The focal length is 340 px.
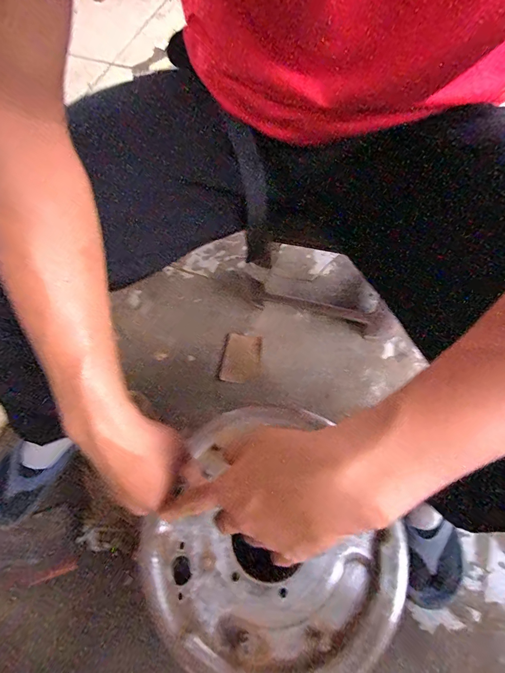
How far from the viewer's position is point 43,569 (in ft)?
1.815

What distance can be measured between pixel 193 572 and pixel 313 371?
0.400 metres

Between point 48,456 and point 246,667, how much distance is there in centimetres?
41.9

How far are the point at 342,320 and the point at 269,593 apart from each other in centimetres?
48.7

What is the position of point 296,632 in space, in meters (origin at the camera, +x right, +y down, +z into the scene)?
(0.047, 0.316, 0.365)

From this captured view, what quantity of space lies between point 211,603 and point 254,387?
0.356m

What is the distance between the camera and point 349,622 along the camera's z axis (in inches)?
14.16

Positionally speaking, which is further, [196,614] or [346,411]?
[346,411]

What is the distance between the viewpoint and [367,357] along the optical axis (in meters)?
0.680

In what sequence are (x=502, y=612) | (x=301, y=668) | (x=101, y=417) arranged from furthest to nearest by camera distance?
(x=502, y=612), (x=301, y=668), (x=101, y=417)

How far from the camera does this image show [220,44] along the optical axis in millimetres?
267

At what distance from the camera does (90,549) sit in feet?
1.848

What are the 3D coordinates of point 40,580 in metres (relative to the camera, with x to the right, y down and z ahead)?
(-0.341, 0.393, 0.550)

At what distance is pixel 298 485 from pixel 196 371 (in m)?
0.539

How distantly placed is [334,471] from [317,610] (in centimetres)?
31.0

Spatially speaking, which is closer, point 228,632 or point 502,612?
point 228,632

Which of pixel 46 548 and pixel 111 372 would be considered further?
pixel 46 548

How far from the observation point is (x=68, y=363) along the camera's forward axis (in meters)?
0.240

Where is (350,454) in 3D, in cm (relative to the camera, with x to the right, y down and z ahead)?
(4.8, 5.8, 16.8)

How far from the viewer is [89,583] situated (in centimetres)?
54.9

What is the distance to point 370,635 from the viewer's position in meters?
0.349

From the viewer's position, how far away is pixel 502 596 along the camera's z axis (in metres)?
0.526

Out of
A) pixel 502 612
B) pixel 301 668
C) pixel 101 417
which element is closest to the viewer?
pixel 101 417
